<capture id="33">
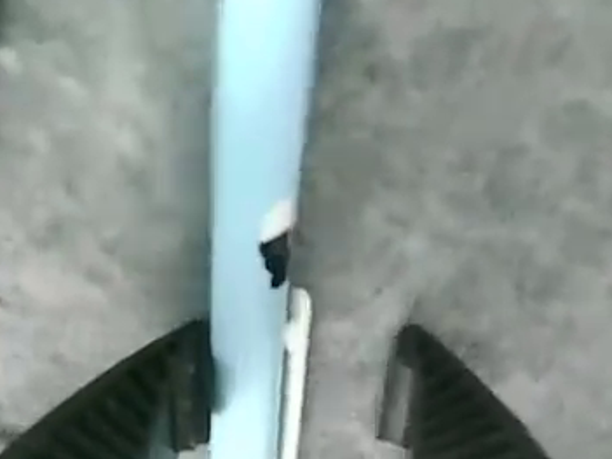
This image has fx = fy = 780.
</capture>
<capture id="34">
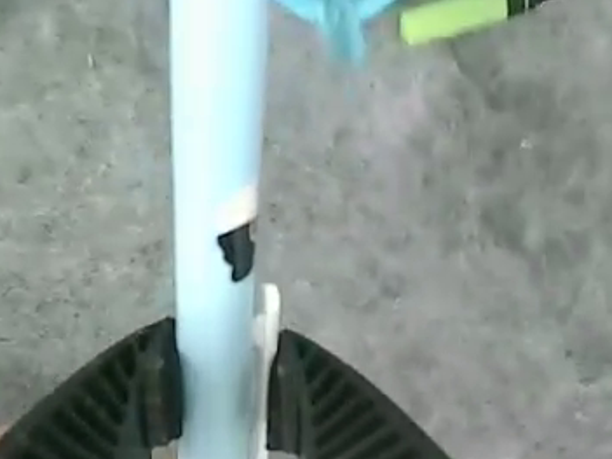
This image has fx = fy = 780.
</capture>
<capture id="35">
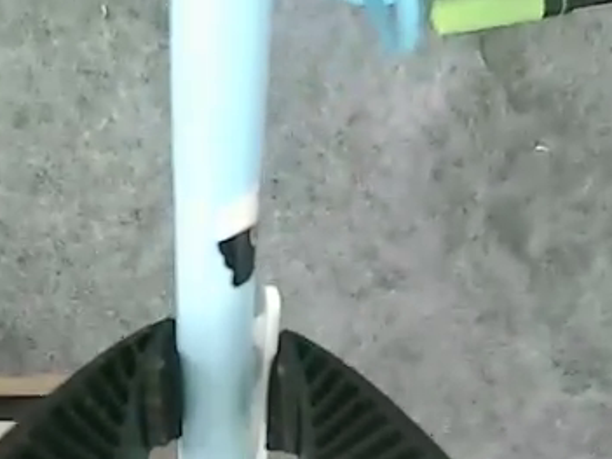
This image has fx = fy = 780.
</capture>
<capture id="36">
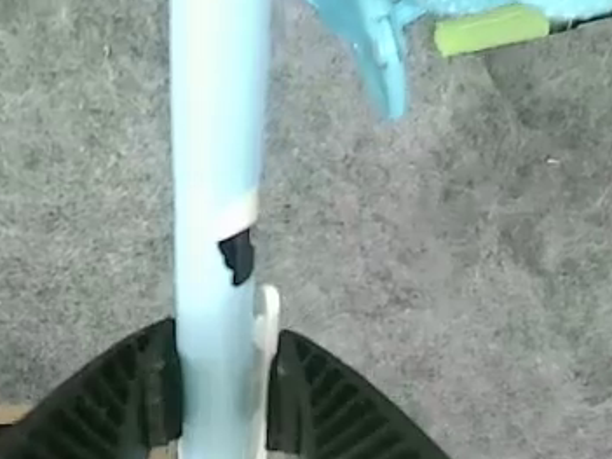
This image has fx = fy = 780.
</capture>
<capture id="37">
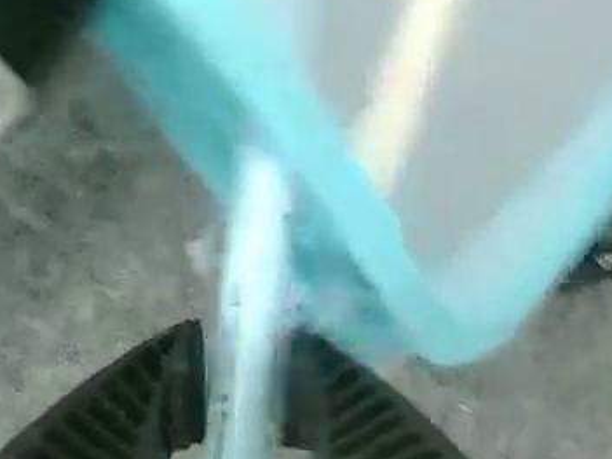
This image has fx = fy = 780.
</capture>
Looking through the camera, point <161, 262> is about 9.9 inches away.
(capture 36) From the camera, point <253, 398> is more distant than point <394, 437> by 0.9 inches.
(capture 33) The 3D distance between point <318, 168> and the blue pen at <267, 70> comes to 0.7 inches.
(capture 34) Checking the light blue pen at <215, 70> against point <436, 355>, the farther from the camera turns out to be point <436, 355>.
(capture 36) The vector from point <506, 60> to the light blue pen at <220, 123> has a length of 4.6 inches.
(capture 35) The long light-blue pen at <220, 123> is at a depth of 4.0 inches.
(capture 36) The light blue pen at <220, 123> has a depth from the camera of 4.0 inches.
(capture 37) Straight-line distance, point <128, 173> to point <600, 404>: 7.0 inches.
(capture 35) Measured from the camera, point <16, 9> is 7.6 inches away.
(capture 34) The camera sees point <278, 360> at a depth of 5.0 inches.
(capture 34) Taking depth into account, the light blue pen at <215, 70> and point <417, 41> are 4.5 inches apart.
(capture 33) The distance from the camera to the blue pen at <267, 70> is 3.6 inches.
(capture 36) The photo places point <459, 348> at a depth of 9.3 inches.
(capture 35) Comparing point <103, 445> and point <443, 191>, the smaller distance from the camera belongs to point <103, 445>.
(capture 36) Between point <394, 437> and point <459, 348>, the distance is 5.3 inches.
